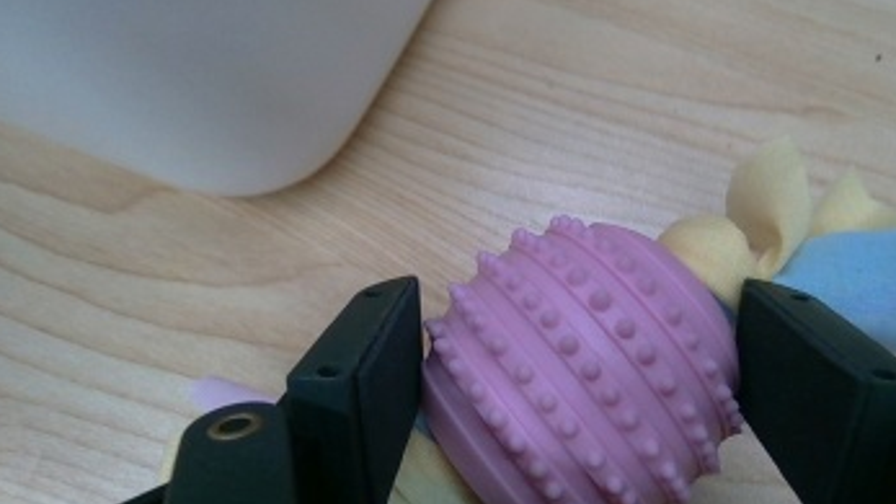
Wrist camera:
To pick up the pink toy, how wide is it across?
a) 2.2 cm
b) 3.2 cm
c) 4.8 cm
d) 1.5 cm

c

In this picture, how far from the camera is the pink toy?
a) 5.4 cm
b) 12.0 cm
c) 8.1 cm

c

